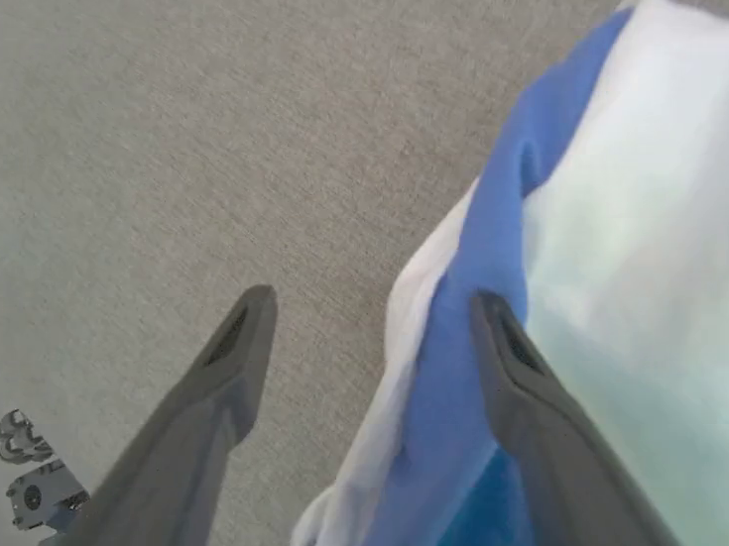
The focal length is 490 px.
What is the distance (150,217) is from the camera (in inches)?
7.38

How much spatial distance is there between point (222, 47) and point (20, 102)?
11.8cm

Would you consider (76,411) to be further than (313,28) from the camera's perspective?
Yes

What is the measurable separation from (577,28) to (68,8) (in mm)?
219

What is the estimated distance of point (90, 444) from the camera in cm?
18.9

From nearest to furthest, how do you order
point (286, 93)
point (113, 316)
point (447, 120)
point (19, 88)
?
point (447, 120) < point (286, 93) < point (113, 316) < point (19, 88)

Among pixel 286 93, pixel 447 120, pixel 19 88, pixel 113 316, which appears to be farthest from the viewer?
pixel 19 88

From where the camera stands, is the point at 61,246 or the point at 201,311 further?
the point at 61,246

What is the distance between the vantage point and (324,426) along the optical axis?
15.7 centimetres

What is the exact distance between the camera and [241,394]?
78 mm

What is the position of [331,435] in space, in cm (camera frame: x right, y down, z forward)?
(-1.0, 5.1, 15.6)

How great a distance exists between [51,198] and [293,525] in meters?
0.170

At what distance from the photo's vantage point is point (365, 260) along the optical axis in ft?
0.508

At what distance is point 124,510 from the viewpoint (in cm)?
5.7

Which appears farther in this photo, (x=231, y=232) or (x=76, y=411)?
(x=76, y=411)

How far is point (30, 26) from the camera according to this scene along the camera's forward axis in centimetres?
22.5

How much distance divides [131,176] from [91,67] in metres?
0.059

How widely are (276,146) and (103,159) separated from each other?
84 mm

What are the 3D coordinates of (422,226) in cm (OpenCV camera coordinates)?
(1.8, -1.4, 14.9)

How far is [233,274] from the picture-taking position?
172 mm

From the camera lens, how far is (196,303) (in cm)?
17.7

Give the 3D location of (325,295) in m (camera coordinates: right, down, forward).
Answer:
(-0.012, 0.008, 0.159)

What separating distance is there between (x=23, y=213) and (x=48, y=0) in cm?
10.4
